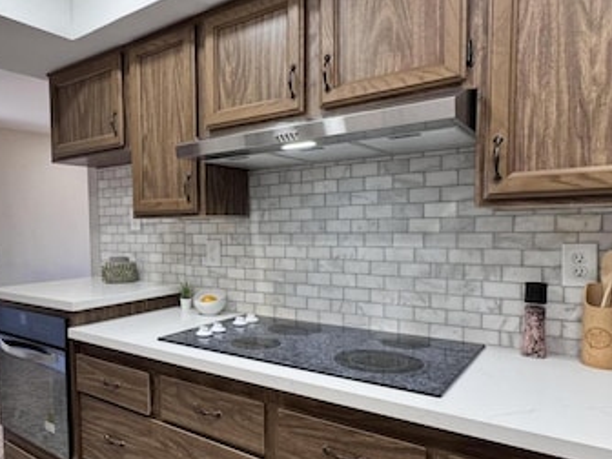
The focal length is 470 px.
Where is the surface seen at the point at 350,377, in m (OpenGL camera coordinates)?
(0.11, -0.41, -1.31)

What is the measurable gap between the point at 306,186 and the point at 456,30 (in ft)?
2.74

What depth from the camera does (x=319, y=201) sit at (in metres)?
2.06

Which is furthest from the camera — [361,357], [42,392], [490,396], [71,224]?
[71,224]

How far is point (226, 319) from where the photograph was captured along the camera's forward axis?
2058 mm

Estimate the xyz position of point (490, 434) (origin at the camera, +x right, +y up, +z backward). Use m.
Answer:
(0.38, -0.44, -1.09)

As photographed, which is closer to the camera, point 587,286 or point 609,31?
point 609,31

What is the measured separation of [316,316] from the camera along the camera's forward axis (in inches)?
81.5

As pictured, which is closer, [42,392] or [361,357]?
[361,357]

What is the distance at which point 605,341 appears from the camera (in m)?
1.53

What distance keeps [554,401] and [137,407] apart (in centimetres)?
127

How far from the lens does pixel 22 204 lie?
5092 mm

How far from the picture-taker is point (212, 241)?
7.72ft

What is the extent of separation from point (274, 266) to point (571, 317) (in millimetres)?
1089

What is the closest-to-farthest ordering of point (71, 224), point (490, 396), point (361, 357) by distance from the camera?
point (490, 396) < point (361, 357) < point (71, 224)

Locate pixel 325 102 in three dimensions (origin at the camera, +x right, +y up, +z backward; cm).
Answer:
(4, 42, -166)

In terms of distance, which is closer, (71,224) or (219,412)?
(219,412)

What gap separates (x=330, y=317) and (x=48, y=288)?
1427 millimetres

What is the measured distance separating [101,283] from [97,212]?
0.53 m

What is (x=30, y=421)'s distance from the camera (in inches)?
76.9

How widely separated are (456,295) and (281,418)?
802 millimetres

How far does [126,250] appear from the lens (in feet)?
8.76

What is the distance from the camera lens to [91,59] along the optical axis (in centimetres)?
226
